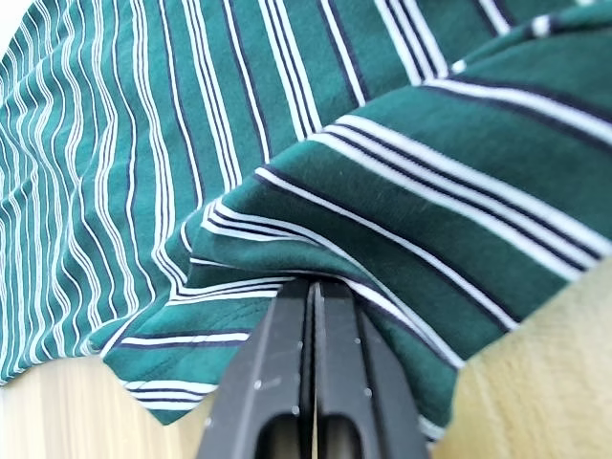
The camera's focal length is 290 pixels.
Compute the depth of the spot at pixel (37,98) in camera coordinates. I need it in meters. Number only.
0.199
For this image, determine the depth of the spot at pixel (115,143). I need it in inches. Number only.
5.9
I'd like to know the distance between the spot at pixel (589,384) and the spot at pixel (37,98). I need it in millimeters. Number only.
324
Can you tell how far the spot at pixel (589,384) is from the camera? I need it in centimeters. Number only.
7.4
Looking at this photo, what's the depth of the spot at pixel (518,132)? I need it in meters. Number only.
0.065
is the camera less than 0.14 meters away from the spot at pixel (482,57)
yep
